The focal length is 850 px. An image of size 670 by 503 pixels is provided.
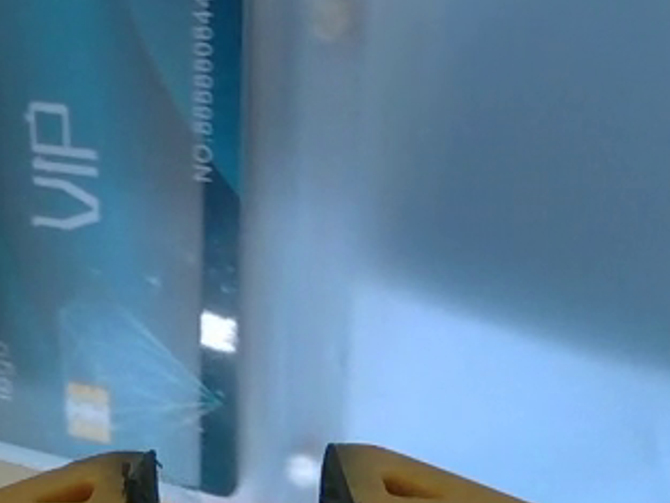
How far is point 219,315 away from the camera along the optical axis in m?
0.132

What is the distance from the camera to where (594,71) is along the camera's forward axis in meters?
0.107

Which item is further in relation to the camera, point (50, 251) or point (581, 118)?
point (50, 251)

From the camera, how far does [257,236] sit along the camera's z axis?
0.127 metres

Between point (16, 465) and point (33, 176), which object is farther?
point (16, 465)

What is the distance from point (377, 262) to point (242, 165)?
2.4 cm

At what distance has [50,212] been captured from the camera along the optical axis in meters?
0.133

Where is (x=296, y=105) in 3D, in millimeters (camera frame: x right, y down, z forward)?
(-6, -21, 119)

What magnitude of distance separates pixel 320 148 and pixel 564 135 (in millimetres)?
33

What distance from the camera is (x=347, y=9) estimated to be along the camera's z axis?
11.4 centimetres

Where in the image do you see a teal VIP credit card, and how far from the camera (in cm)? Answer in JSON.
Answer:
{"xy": [80, 208], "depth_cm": 13.1}

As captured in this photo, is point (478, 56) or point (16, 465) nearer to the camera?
point (478, 56)

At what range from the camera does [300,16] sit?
0.115 metres

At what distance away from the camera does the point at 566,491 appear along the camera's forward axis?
13.0 cm

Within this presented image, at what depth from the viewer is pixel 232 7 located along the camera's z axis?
0.113m

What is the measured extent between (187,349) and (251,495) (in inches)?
1.15

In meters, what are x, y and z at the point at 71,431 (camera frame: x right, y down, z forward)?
(-0.047, 0.032, 0.148)

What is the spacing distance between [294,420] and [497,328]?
0.119 ft
